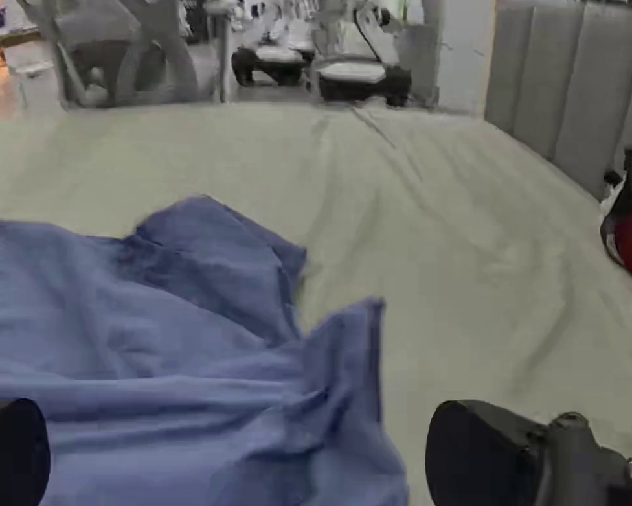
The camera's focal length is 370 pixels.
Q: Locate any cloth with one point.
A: (89,332)
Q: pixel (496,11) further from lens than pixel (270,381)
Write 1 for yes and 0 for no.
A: 1
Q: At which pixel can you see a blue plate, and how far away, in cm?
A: not in frame
